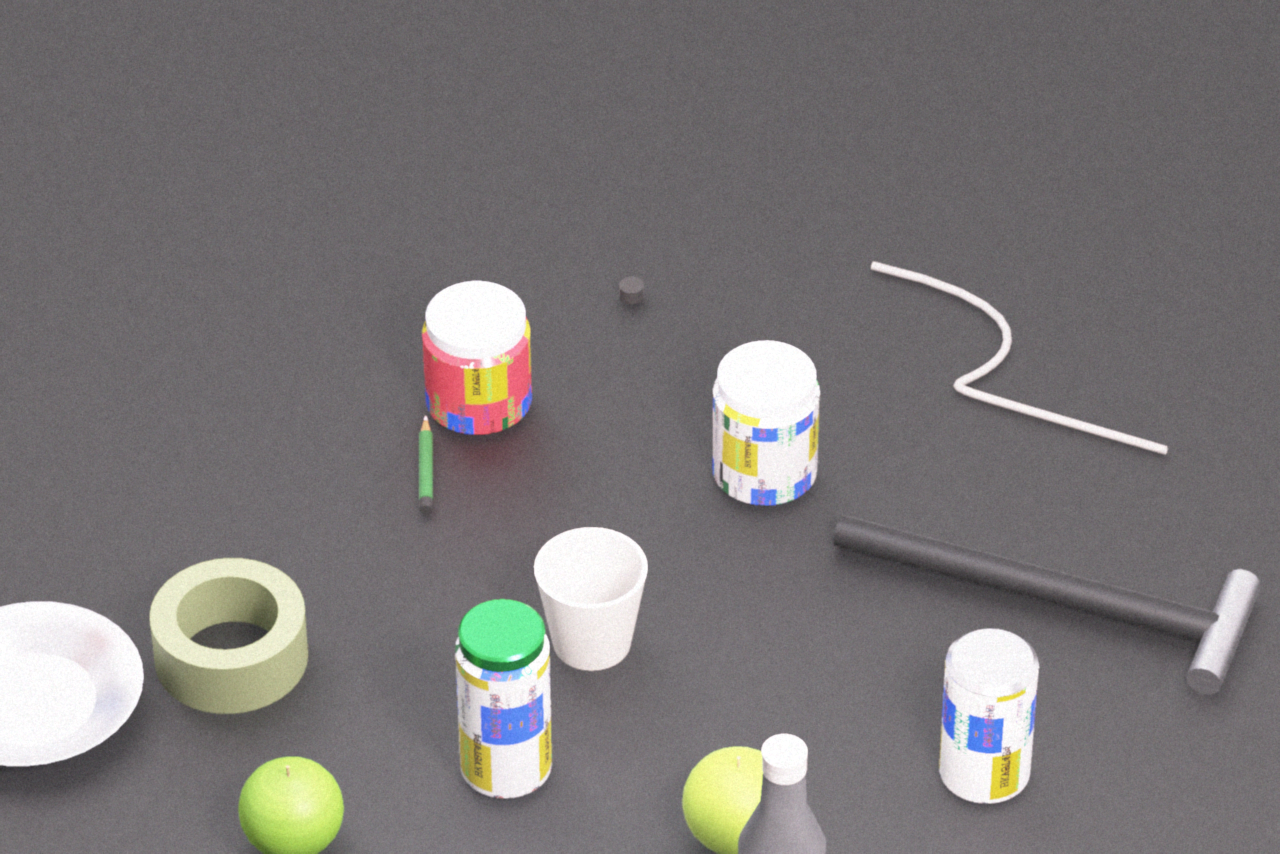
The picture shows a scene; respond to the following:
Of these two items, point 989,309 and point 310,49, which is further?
point 310,49

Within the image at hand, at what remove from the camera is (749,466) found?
3.612 meters

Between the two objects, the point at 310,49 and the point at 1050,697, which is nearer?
the point at 1050,697

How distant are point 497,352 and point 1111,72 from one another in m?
0.686

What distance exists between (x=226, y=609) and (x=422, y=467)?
21.2 cm

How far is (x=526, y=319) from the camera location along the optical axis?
3687 millimetres

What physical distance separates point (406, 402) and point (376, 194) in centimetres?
25.5

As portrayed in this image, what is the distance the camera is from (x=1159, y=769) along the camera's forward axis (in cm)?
344.4

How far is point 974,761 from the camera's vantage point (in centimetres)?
338.6

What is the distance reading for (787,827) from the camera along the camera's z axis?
3173mm

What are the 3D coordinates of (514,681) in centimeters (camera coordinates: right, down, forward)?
(-8.9, 18.0, 333.5)

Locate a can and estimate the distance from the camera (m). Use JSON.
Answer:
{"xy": [988, 716], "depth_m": 3.351}

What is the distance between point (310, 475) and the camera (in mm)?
3671

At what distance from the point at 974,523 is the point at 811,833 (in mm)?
508

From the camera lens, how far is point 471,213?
12.786ft

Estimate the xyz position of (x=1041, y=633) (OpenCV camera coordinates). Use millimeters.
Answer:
(302, 156, 3545)

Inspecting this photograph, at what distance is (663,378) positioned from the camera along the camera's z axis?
3.751m

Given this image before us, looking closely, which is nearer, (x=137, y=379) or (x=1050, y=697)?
(x=1050, y=697)
